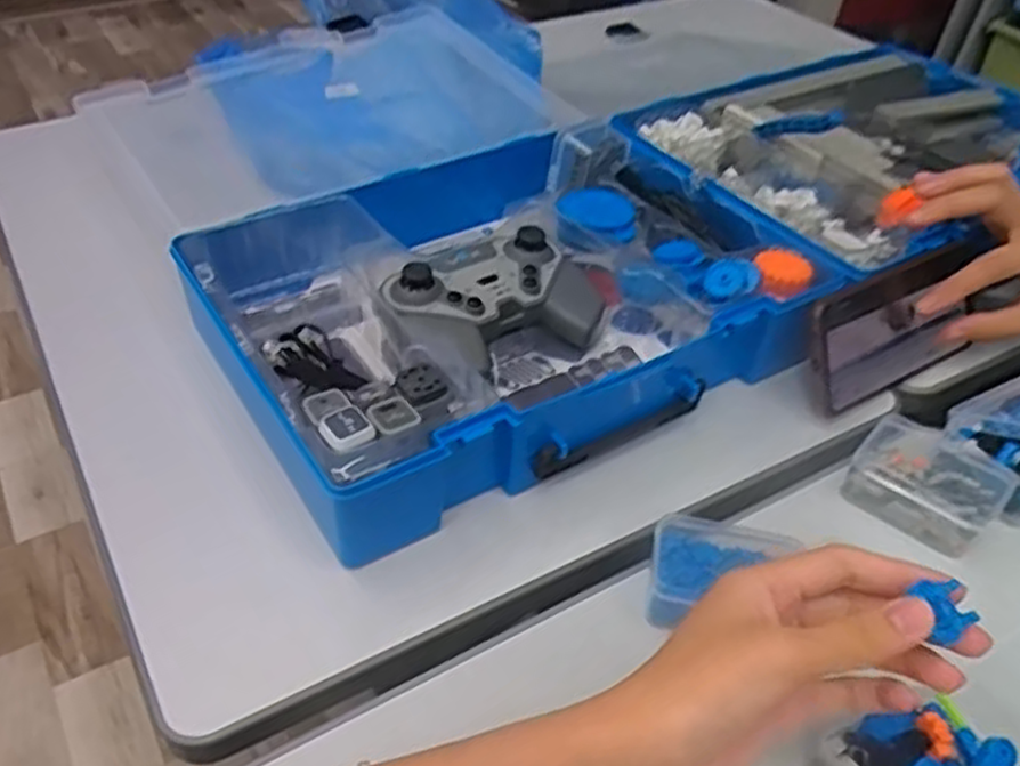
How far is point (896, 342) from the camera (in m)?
0.522
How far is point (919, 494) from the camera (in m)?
0.455
